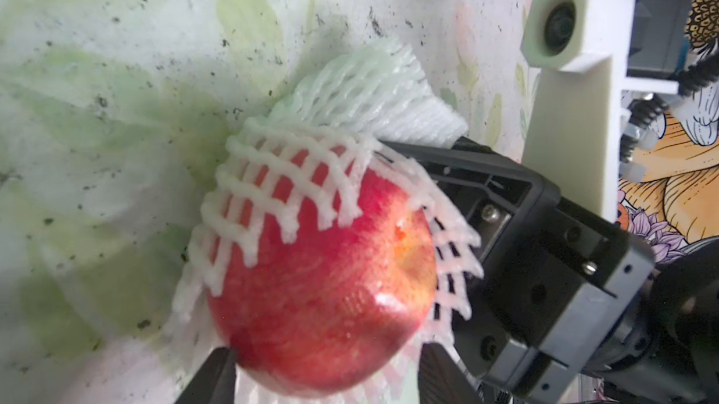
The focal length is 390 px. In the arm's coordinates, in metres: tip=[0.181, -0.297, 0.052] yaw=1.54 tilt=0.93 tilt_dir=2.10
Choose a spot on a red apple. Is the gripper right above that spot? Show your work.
Red apple: pixel (317, 282)
Spot straight below the gripper: (332, 368)
Error right in the picture ~ -0.005 m
Error up in the picture ~ 0.021 m
Picture right, in the arm's axes = (cos(yaw), sin(yaw)) = (cos(1.54), sin(1.54)) = (0.031, 1.000)
Picture up, in the arm's axes = (-sin(yaw), cos(yaw)) = (-1.000, 0.031)
Move = error right * picture right + error up * picture up = -0.005 * (0.031, 1.000) + 0.021 * (-1.000, 0.031) = (-0.021, -0.004) m
New position = tip + move = (0.181, -0.297) + (-0.021, -0.004) = (0.160, -0.301) m
Distance to move = sqrt((-0.021)**2 + (-0.004)**2) = 0.021 m
Lined up (within 0.02 m)? 0.021 >= 0.02, so no
